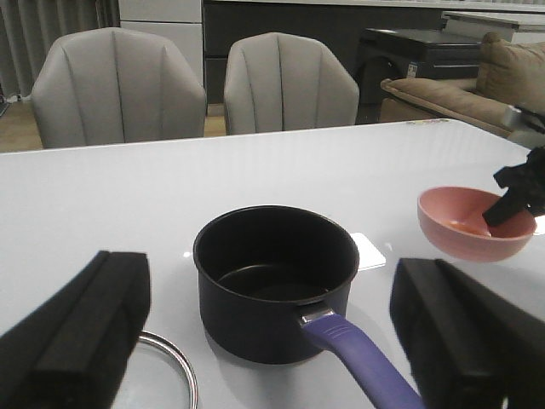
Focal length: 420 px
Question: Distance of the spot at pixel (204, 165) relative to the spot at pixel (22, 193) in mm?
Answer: 304 millimetres

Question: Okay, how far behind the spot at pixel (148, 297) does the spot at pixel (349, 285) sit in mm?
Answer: 299 millimetres

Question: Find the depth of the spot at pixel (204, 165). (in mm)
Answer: 808 millimetres

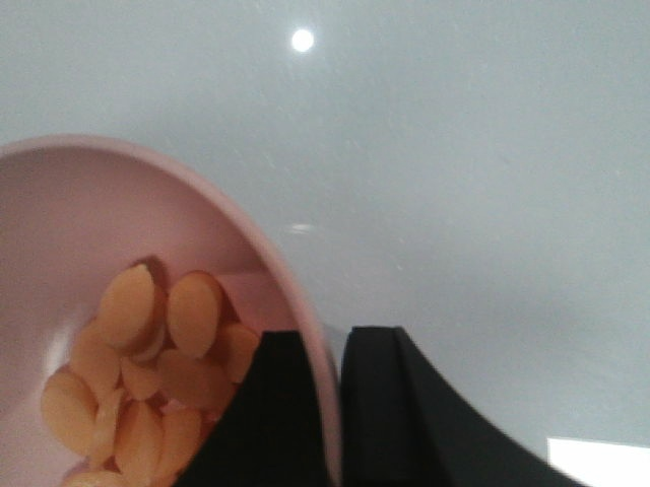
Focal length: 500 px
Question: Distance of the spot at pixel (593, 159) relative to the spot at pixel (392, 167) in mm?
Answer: 65 millimetres

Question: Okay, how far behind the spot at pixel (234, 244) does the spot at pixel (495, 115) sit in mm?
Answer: 34 millimetres

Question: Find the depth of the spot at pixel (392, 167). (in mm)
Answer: 181 millimetres

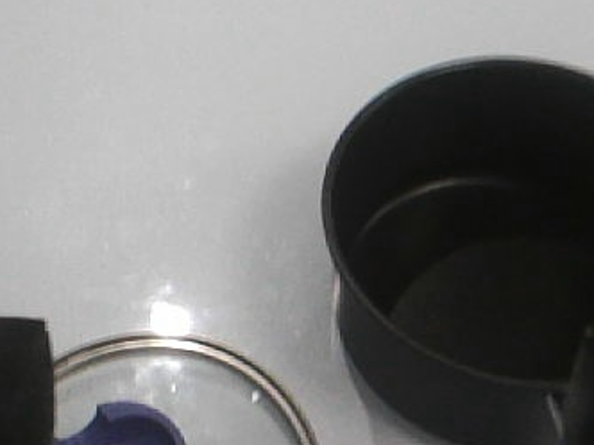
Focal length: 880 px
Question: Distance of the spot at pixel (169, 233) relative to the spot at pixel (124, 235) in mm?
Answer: 24 millimetres

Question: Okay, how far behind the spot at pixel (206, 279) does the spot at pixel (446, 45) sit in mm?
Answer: 92 millimetres

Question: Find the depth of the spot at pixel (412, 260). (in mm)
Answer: 455 millimetres

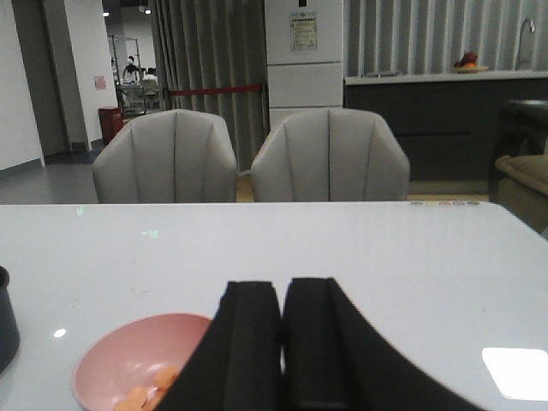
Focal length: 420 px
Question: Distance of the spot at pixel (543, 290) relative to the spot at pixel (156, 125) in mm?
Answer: 1221 millimetres

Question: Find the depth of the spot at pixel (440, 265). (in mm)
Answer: 623 millimetres

